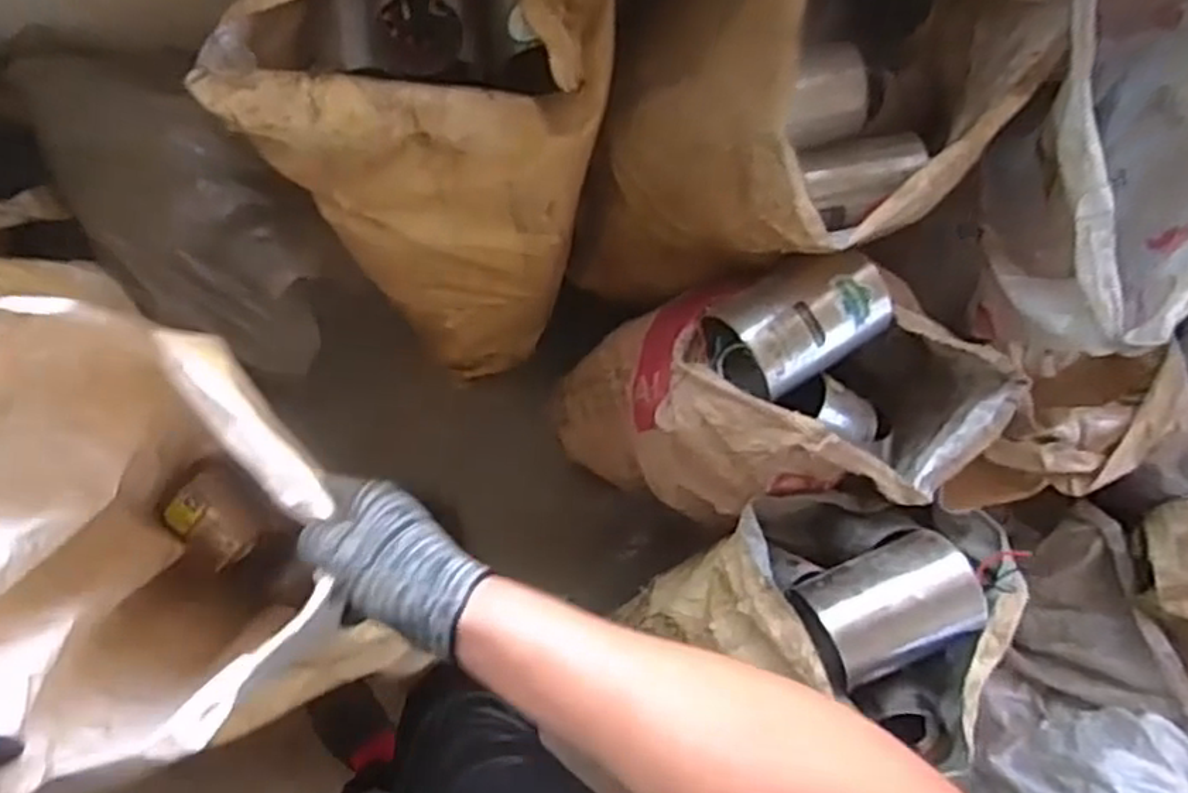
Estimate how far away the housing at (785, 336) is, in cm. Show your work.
Endpoints: (710, 367), (880, 268)
True size ≈ 21.6 cm
Size in the image = √((880 - 710)² + (367 - 268)²) = 197 px
Focal length ≈ 880 px
Distance from the camera = focal length · true size / size in the image = 880 · 21.6 / 197 = 96.5 cm
